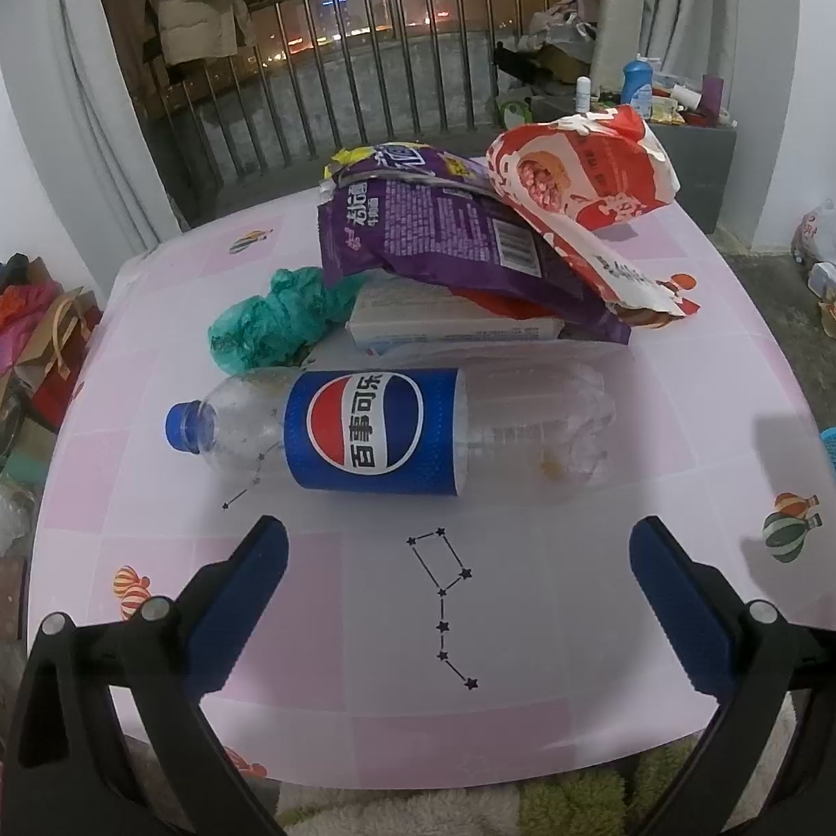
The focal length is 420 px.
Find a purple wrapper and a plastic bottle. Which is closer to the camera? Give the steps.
Purple wrapper: at (425, 230), depth: about 18.8 cm
Plastic bottle: at (406, 439), depth: about 16.5 cm
Comparison: 16.5 < 18.8
Closer to the camera: plastic bottle
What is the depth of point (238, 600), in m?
0.072
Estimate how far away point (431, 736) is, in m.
0.140
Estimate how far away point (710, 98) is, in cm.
77.5
